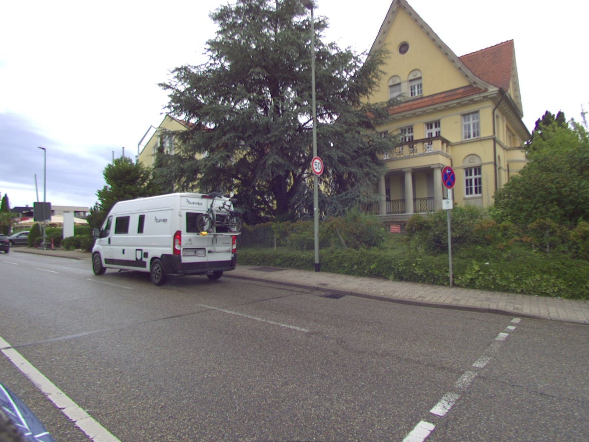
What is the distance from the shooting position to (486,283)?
8953 mm

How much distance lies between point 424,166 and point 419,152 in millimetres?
878

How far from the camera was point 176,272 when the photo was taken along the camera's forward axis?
368 inches

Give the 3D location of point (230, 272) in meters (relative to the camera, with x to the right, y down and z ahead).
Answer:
(-1.64, 1.29, 9.53)

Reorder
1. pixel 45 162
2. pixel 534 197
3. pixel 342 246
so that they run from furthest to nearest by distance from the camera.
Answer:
pixel 45 162 > pixel 342 246 > pixel 534 197

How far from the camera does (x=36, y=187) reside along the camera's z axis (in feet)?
121

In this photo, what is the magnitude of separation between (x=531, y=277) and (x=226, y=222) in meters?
7.45

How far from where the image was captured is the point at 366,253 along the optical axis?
11.0 meters

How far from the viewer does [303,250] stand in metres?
14.5

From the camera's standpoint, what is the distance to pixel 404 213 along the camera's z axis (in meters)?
24.6

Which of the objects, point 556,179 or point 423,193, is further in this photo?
point 423,193

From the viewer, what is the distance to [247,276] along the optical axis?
11.5 meters

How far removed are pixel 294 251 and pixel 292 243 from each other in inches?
12.0

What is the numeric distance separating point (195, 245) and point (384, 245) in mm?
6301

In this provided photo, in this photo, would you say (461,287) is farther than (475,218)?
No

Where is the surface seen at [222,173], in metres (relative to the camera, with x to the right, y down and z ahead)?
(-3.71, -2.36, 18.90)

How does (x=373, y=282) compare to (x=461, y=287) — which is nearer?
(x=461, y=287)

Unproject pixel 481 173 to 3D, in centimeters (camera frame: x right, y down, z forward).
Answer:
(1115, -274, 2167)

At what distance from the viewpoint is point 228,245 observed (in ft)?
31.6

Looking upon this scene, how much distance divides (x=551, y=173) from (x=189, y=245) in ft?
31.7

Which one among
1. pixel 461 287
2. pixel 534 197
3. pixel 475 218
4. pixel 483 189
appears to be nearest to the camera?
pixel 461 287

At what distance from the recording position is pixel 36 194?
120ft

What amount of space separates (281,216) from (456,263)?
12.3 metres
